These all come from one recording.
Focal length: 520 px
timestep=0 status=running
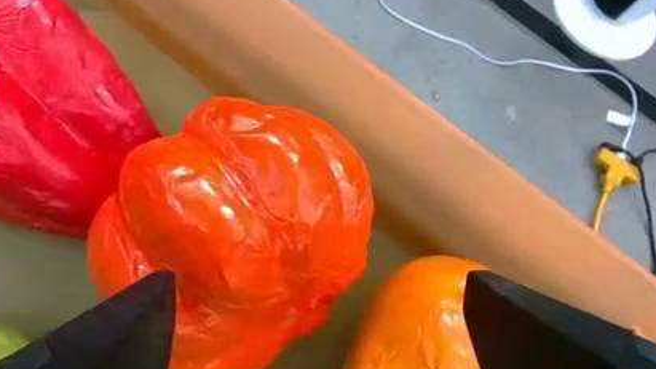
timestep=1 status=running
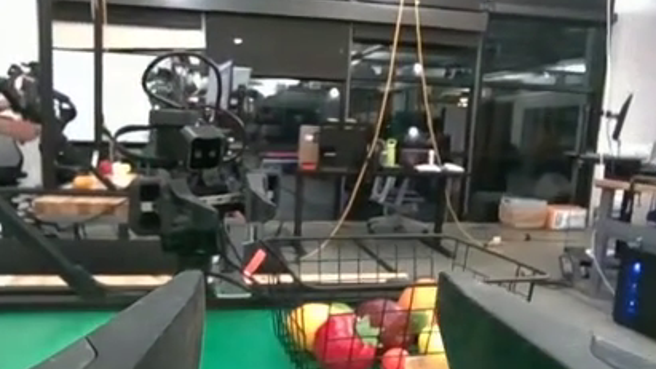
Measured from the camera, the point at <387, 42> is 189.0 inches away.
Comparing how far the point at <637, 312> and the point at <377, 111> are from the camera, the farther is the point at <377, 111>.
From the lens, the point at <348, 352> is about 20.9 inches away.
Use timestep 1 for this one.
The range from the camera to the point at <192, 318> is 3.3 inches.
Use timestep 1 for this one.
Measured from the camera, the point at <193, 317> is 3.4 inches away.
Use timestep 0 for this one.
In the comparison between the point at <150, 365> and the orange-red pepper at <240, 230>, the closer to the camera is the point at <150, 365>.
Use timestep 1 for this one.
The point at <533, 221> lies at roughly 210.2 inches from the camera.
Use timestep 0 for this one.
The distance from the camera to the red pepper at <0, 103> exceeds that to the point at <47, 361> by 2.5 inches.
